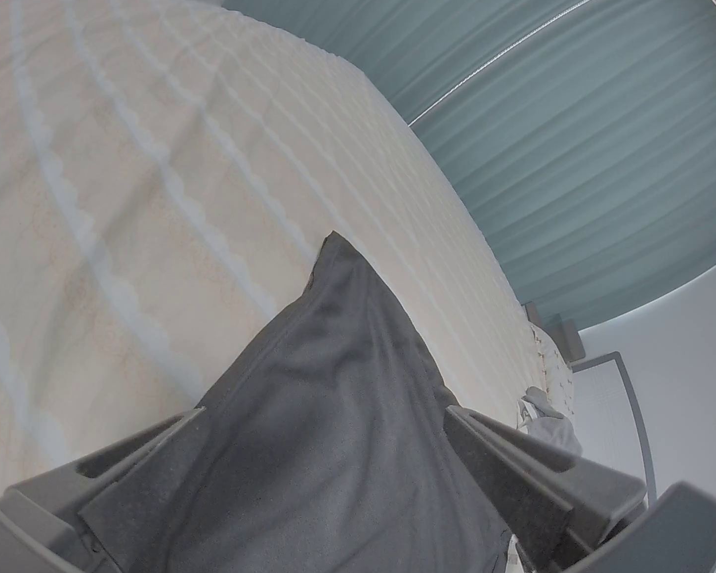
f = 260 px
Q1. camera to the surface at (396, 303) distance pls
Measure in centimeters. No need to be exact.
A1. About 28 cm

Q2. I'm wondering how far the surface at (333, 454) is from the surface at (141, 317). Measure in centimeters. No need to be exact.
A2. About 16 cm

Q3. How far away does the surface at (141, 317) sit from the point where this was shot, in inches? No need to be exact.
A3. About 4 in

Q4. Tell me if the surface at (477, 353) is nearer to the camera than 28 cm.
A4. No

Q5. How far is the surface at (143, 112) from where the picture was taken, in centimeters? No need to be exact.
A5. About 14 cm

